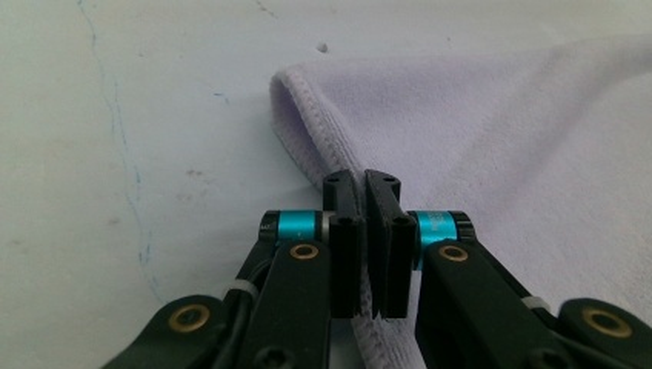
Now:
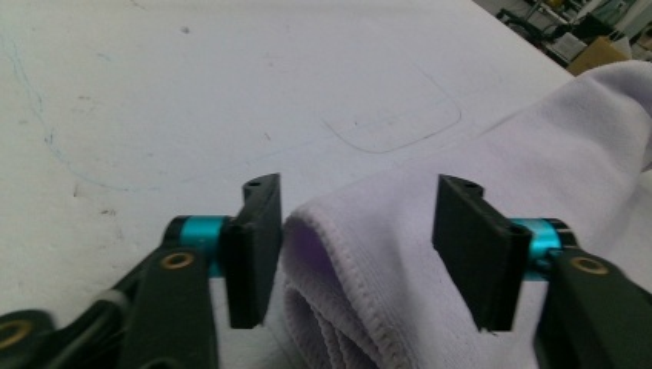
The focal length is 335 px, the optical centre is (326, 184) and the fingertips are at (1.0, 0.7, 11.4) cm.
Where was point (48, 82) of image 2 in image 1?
[151, 146]
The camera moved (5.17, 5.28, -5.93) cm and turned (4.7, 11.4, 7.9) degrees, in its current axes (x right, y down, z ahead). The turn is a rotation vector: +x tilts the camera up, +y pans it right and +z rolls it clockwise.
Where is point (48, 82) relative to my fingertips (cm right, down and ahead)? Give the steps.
Match in image 1: (151, 146)
Lens distortion: small
Without the rotation = (151, 146) rotated by (-4.7, -11.4, -7.9) degrees = (54, 203)
Shift in y = 203 - 82 = 121 px
Pixels from centre = 203 - 184 = 19 px
Depth = (focal length × move down - pixels from centre × move ahead) / shift = (335 × 5.28 - 19 × (-5.93)) / 121 = (1768.8 - (-112.67)) / 121 = 1881.47 / 121 = 15.5 cm
Right of the camera ≈ -13.0 cm
Down from the camera ≈ -4.8 cm
Offset = (right, down, depth) - fingertips = (-13.0, -4.8, 15.5) - (1.0, 0.7, 11.4) = (-14.0, -5.5, 4.1) cm
Would closing now pinch that exact spot? no
